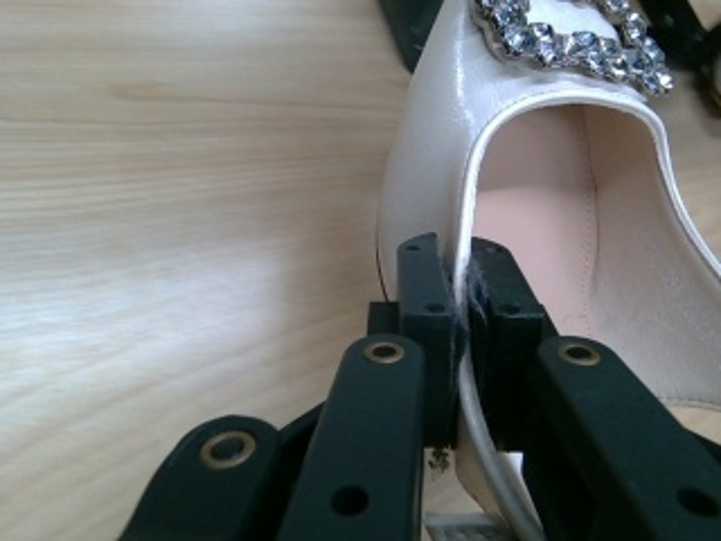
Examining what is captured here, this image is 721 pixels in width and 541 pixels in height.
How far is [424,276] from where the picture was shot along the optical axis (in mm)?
91

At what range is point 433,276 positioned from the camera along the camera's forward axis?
9.1 centimetres

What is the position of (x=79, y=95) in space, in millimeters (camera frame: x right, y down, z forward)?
(-96, -60, 177)

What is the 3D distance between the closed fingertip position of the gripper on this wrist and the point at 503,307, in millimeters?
31

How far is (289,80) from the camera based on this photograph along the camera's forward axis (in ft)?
0.690

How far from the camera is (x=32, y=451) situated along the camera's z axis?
0.141 metres

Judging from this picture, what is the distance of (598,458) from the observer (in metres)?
0.054

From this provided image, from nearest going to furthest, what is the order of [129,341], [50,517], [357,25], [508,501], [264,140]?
[508,501] < [50,517] < [129,341] < [264,140] < [357,25]

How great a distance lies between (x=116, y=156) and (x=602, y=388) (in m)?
0.170

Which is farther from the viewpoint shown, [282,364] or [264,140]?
[264,140]

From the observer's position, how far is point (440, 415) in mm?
82

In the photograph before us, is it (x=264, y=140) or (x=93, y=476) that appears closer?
(x=93, y=476)

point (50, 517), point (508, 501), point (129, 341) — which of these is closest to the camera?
point (508, 501)

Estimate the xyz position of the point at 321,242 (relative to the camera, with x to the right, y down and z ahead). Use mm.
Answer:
(-15, -11, 191)

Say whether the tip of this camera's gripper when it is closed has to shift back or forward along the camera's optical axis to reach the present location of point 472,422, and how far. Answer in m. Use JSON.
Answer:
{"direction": "back", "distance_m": 0.028}

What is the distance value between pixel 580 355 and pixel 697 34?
1.242 ft

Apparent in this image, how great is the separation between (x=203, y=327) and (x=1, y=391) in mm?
55

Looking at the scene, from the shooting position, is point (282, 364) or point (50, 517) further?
point (282, 364)

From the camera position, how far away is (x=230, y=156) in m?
0.189

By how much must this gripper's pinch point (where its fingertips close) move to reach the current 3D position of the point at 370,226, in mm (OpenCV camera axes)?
(-15, -20, 91)

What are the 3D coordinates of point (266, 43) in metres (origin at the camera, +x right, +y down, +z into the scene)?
(-0.039, -0.097, 0.212)

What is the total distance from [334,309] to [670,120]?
0.276 meters

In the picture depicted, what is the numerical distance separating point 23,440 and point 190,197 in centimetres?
8.8

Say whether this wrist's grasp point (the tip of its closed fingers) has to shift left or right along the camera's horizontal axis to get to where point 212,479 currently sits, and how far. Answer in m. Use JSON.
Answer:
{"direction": "left", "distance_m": 0.036}

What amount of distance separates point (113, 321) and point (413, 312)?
4.55 inches

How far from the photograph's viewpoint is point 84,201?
0.545ft

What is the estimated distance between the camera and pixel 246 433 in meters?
0.062
